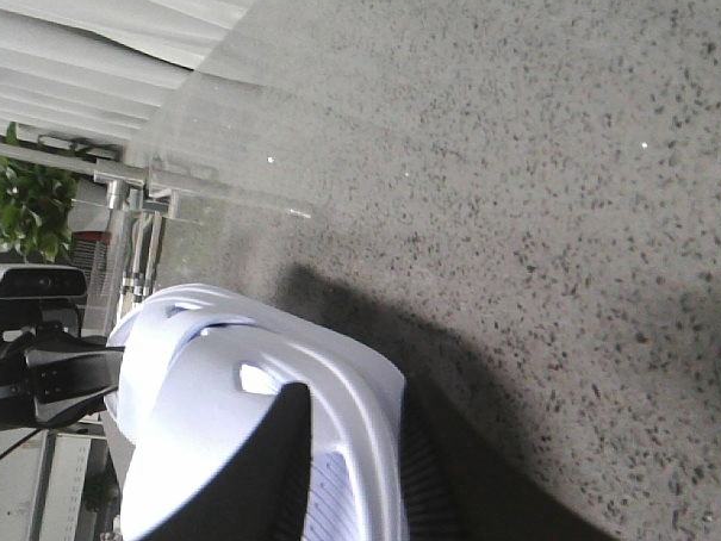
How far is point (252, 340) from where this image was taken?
23.8cm

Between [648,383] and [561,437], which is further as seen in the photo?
[561,437]

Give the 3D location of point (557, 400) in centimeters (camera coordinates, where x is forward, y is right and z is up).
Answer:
(18.8, 6.3, -4.2)

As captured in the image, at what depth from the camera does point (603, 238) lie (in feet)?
0.598

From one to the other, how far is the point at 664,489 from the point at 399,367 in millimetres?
130

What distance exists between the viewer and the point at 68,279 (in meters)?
0.452

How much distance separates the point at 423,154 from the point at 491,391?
121 millimetres

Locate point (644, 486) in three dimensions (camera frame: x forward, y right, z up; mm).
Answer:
(159, 76, -58)

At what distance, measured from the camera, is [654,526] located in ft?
0.507

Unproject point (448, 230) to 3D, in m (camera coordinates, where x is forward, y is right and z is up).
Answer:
(0.253, 0.038, 0.017)

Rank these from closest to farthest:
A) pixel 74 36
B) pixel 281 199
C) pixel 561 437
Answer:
pixel 561 437 → pixel 281 199 → pixel 74 36

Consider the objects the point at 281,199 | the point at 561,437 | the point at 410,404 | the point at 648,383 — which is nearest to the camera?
the point at 410,404

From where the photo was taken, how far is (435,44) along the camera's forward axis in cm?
28.6

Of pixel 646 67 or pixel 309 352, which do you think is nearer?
pixel 646 67

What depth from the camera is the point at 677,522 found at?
5.90 inches

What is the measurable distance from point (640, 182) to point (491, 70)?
0.095m

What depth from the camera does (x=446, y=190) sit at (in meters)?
0.259

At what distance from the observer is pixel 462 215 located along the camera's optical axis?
0.806 ft

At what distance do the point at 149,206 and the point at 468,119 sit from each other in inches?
34.89

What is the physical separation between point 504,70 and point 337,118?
15.8 cm

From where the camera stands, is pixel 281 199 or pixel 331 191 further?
pixel 281 199

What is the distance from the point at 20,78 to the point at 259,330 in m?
1.062

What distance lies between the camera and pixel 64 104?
1.239m
